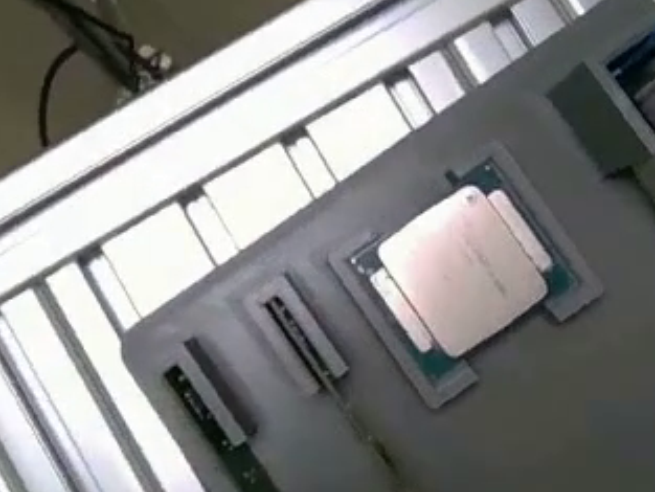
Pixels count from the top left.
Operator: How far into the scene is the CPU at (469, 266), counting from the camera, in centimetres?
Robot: Roughly 25.2 centimetres.
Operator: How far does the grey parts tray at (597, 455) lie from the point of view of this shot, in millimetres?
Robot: Roughly 260 millimetres.
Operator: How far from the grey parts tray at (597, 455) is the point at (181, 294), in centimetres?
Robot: Roughly 14.1 centimetres.
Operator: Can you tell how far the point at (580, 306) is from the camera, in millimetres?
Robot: Roughly 254 millimetres.
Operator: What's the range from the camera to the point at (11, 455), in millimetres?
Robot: Roughly 267 millimetres.
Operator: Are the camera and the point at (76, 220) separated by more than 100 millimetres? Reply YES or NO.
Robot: YES.
